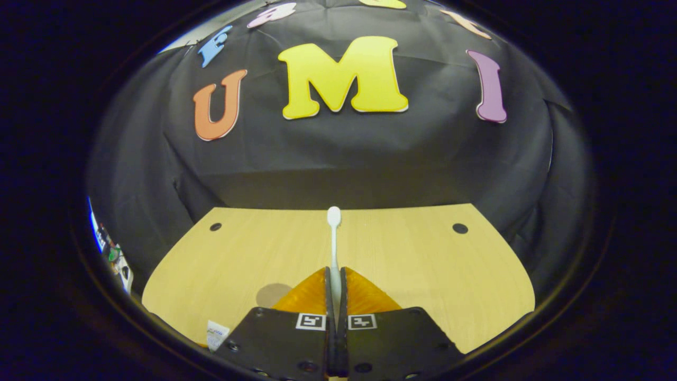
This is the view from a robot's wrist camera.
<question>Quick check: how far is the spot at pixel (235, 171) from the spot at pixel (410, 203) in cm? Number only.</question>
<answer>63.9</answer>
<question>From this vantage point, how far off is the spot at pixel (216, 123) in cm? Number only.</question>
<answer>46.4</answer>
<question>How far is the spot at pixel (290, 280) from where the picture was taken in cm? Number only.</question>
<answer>30.0</answer>
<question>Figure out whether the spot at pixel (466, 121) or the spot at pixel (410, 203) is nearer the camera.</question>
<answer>spot at pixel (466, 121)</answer>
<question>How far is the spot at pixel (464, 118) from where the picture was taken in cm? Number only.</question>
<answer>34.4</answer>
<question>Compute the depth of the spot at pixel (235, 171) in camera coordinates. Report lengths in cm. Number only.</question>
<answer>53.9</answer>
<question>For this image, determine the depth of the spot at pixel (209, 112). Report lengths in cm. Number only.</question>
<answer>44.7</answer>
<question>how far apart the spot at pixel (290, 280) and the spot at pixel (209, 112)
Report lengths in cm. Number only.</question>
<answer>73.1</answer>
